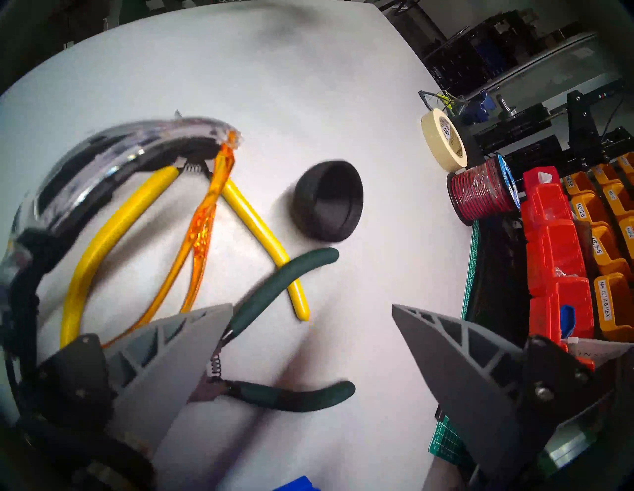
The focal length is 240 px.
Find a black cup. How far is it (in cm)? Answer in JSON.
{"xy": [327, 208], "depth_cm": 17.4}
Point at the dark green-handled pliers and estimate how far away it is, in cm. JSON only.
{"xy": [212, 386], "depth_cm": 10.9}
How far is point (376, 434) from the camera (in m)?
0.172
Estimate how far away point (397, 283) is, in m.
0.233
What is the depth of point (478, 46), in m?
2.728
